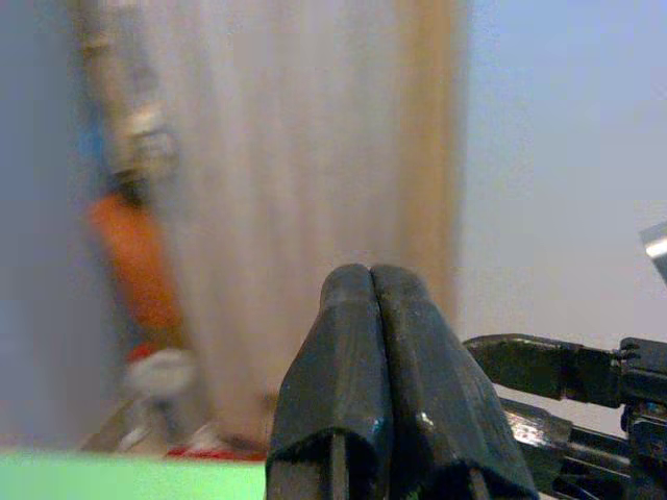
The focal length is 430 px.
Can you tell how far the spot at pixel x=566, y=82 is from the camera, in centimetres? approx. 39.9 cm
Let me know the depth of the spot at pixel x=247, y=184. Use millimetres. approx. 734 mm
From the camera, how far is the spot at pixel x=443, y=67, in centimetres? approx. 44.1 cm
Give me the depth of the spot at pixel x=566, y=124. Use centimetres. approx. 41.4 cm
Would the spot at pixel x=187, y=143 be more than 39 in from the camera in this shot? nope
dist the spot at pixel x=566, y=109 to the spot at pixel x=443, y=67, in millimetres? approx. 128 mm
